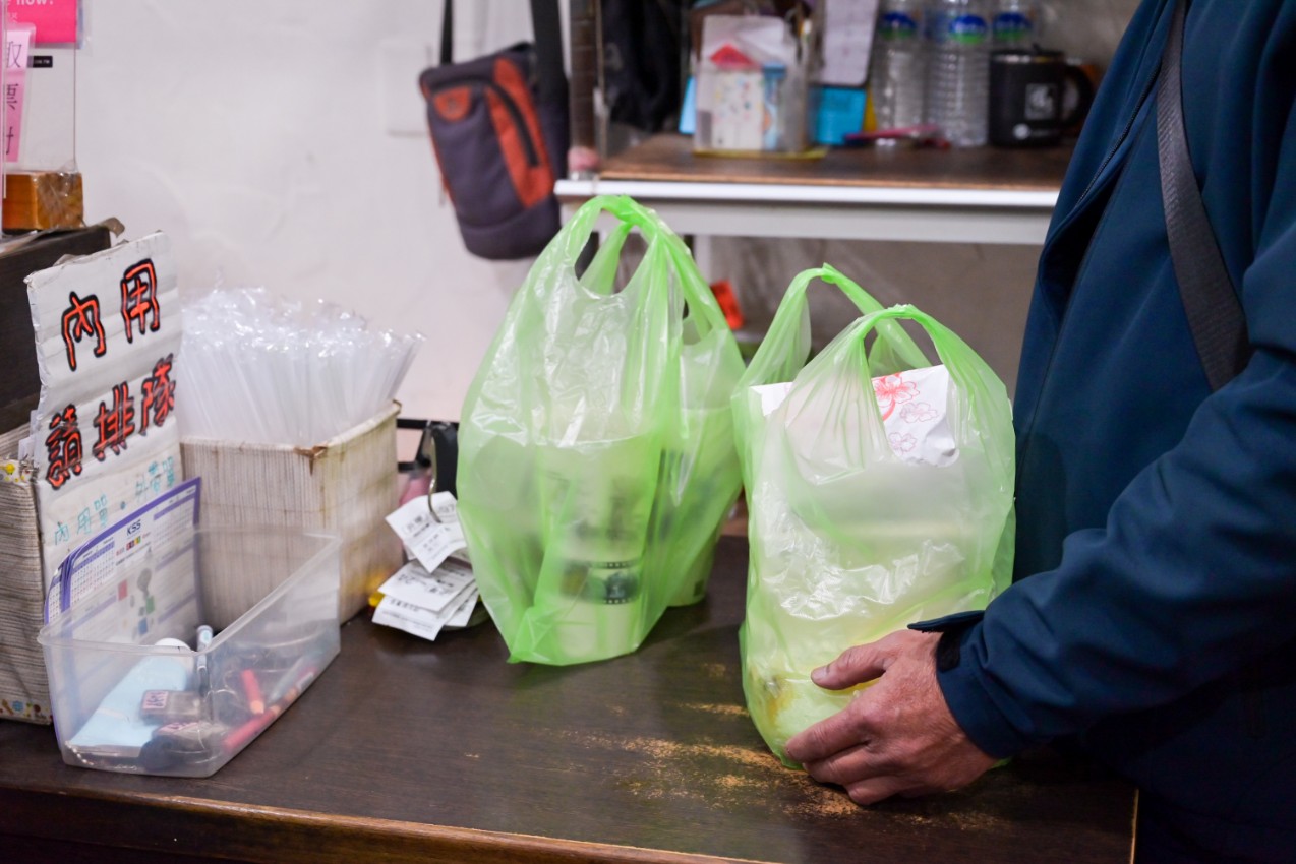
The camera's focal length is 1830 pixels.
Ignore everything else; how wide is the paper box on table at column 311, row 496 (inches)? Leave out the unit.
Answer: 6.2
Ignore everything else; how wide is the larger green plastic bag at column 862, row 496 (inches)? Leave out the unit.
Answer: 6.7
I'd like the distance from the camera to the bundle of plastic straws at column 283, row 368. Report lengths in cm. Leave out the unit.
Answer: 128.7
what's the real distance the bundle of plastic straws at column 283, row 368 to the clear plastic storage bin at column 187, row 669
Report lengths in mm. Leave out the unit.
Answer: 237
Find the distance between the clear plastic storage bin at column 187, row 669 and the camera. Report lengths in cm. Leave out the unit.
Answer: 115.5
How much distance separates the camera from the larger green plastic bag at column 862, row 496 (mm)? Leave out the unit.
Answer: 1134
